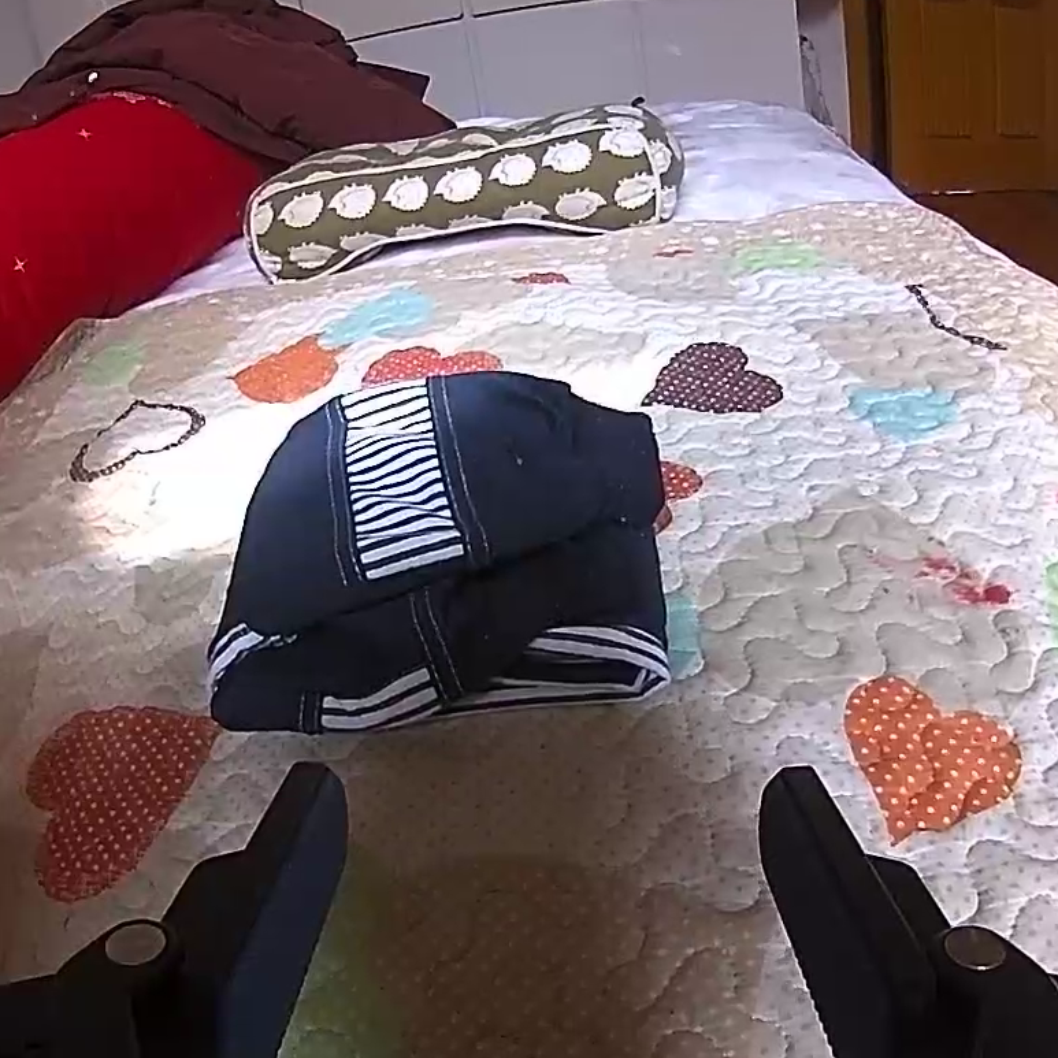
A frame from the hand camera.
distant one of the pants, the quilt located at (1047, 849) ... the pants
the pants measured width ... 15.7cm
